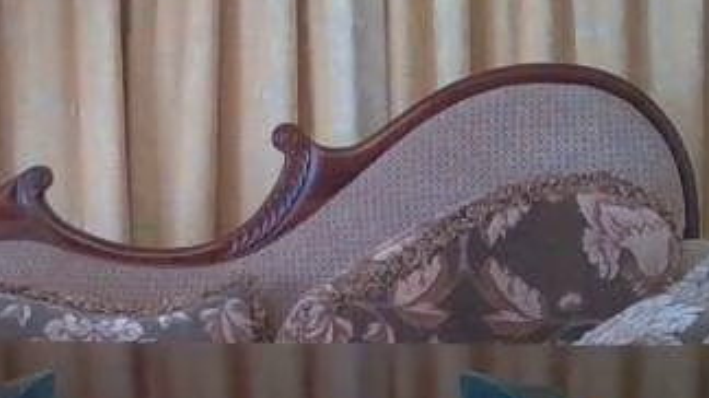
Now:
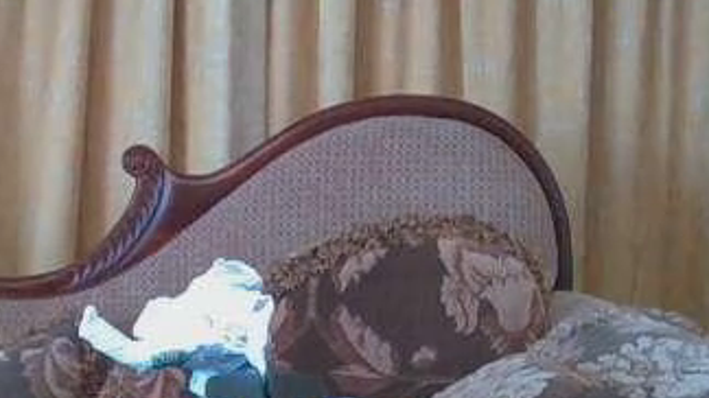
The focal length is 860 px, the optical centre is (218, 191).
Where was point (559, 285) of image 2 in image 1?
[688, 234]
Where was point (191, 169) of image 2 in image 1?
[329, 142]
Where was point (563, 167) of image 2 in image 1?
[684, 123]
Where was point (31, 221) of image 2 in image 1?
[173, 198]
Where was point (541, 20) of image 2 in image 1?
out of view
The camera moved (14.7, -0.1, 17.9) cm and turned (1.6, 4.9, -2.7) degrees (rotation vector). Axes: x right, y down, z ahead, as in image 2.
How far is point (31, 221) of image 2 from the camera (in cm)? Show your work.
Same point in image 1: (173, 198)
Lens distortion: small
Without the rotation = (173, 198) rotated by (-1.6, -4.9, 2.7) degrees = (98, 218)
Shift in x = 98 - 31 = 67 px
Pixels from centre = 98 - 218 = -120 px
Depth = (focal length * move right - pixels from centre * move ahead) / shift = (860 * 14.7 - (-120) * 17.9) / 67 = (12642 - (-2148)) / 67 = 14790 / 67 = 220.7 cm
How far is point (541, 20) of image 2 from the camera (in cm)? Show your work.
Same point in image 1: out of view, so can't triangulate
Depth ~ 213.8 cm
